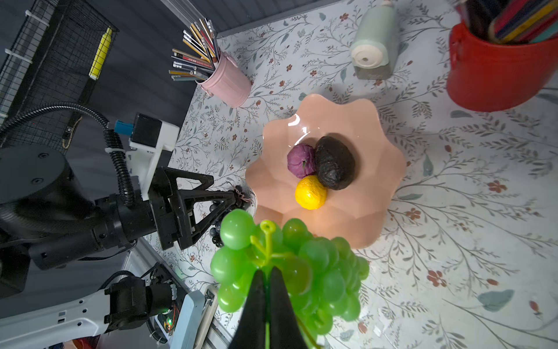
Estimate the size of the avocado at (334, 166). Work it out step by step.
Physical size: about 7.8 cm
Edges: (334, 138), (334, 189)
Size in the image = 189 - 138 = 51 px
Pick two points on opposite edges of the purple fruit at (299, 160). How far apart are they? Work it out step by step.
Physical size: about 4.6 cm
Edges: (287, 162), (314, 159)
Size in the image = sqrt((314 - 287)^2 + (162 - 159)^2) = 27 px
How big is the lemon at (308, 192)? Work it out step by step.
Physical size: about 4.9 cm
Edges: (300, 181), (320, 206)
Size in the image = sqrt((320 - 300)^2 + (206 - 181)^2) = 32 px
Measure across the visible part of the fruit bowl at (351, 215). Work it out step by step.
Physical size: about 23.3 cm
Edges: (263, 148), (398, 184)
Size in the image = sqrt((398 - 263)^2 + (184 - 148)^2) = 140 px
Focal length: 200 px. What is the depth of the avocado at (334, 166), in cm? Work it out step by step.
Depth = focal length * physical size / size in the image = 200 * 7.8 / 51 = 30.6 cm
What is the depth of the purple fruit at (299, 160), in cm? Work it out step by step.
Depth = focal length * physical size / size in the image = 200 * 4.6 / 27 = 34.1 cm
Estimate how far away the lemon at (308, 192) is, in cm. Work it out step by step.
Depth = focal length * physical size / size in the image = 200 * 4.9 / 32 = 30.6 cm
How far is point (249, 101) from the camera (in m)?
0.528
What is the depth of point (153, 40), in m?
0.634
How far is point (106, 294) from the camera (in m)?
0.391
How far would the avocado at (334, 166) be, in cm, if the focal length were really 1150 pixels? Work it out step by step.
Depth = focal length * physical size / size in the image = 1150 * 7.8 / 51 = 175.9 cm
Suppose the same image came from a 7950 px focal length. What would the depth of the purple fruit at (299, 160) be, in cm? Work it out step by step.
Depth = focal length * physical size / size in the image = 7950 * 4.6 / 27 = 1354.4 cm
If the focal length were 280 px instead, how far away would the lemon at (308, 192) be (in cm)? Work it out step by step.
Depth = focal length * physical size / size in the image = 280 * 4.9 / 32 = 42.9 cm
